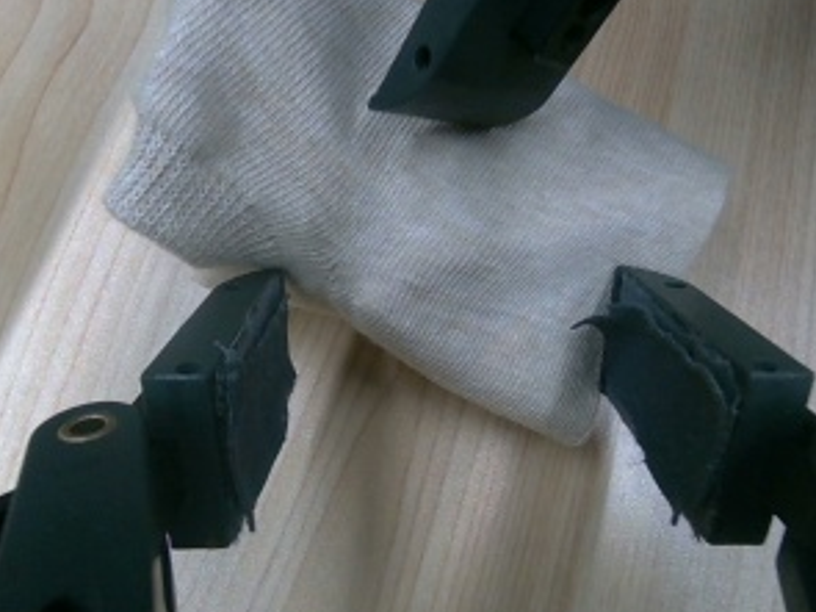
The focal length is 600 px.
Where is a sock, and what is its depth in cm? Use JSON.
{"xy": [430, 225], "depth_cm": 8.8}
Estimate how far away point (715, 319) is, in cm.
7.2
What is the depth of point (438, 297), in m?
0.09
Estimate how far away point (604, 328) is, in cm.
8.9
